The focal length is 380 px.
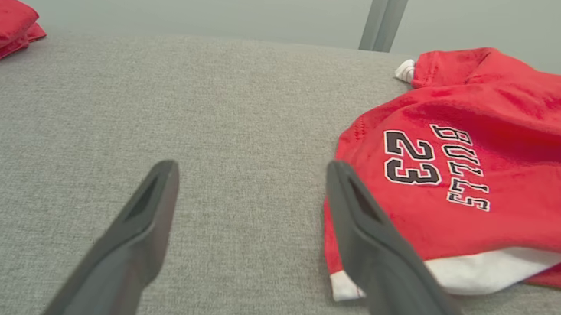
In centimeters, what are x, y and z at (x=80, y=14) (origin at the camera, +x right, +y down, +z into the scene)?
(-37.8, -27.1, 66.6)

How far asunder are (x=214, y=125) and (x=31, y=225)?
0.136 metres

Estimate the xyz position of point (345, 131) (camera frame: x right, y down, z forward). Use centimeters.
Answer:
(4.6, -1.9, 27.8)

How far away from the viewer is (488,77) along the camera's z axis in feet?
0.924

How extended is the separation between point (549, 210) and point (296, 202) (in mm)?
146

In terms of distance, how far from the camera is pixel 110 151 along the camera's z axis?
23.6 cm

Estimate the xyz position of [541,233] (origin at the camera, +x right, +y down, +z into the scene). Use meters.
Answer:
(0.133, 0.039, 0.204)

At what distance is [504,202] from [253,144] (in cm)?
15.6

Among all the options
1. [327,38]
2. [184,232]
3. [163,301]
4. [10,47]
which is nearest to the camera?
[163,301]

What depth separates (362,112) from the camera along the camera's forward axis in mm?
322

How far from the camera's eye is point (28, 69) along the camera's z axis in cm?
30.2

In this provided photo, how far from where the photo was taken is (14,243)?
17.6 centimetres

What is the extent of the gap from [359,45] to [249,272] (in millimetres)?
681

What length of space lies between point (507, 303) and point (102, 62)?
35.1 centimetres

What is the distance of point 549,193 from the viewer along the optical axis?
0.239 m

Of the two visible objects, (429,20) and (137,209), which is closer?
(137,209)

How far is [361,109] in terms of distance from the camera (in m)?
0.324

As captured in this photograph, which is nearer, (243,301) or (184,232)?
(243,301)

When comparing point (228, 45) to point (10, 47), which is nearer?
point (10, 47)

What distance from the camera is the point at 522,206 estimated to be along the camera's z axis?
228mm

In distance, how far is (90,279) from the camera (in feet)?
0.214

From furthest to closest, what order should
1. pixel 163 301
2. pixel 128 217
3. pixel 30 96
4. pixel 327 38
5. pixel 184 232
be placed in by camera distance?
pixel 327 38 → pixel 30 96 → pixel 184 232 → pixel 163 301 → pixel 128 217

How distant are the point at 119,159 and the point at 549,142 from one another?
27.0 cm
